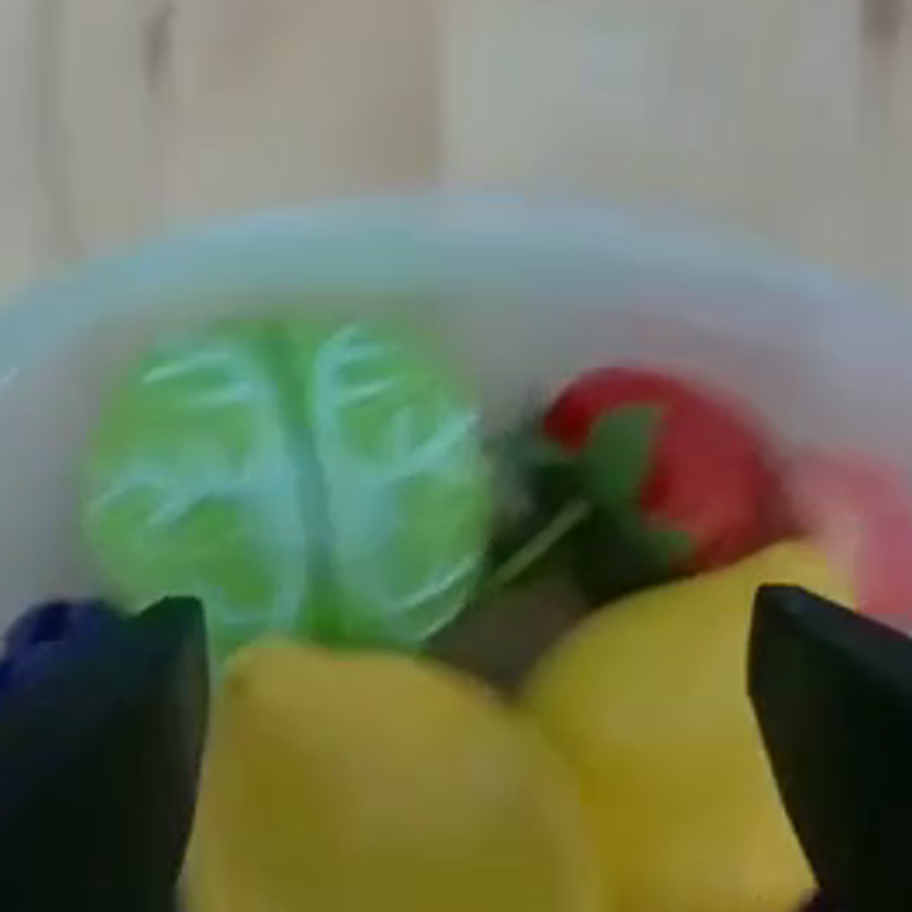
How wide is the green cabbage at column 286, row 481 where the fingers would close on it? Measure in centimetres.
About 5.0 cm
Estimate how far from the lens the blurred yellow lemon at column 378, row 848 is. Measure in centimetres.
About 12.4 cm
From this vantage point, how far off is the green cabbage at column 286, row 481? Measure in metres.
About 0.129 m
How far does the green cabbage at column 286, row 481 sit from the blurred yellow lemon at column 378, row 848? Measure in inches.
About 1.7 in
